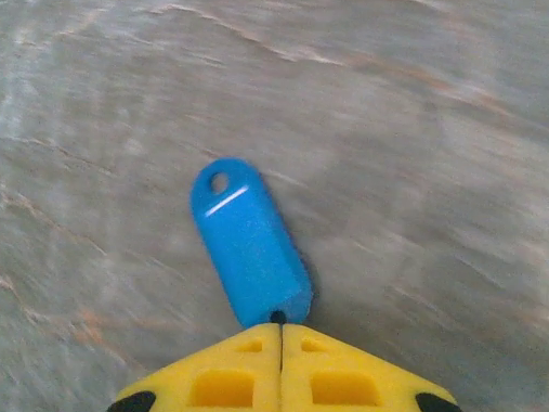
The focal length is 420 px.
The distance of the bright blue plastic key @ (x=248, y=239) from the point at (x=125, y=312) is about 0.050 m.
The camera sees the grey marbled table @ (x=454, y=92) at a depth of 0.094 m.
The bright blue plastic key @ (x=248, y=239) lies at roughly 0.101 m from the camera.
The depth of the point at (x=103, y=188) minus the depth of the point at (x=471, y=337) comes out to 0.042 m.
The point at (x=125, y=312) lies at roughly 0.126 m from the camera.
From the camera's viewpoint, the closer of the point at (x=127, y=183) and the point at (x=474, y=2) is the point at (x=474, y=2).
The real-world distance between the point at (x=463, y=128) and the grey marbled table @ (x=454, y=92) is approximately 0.009 m.
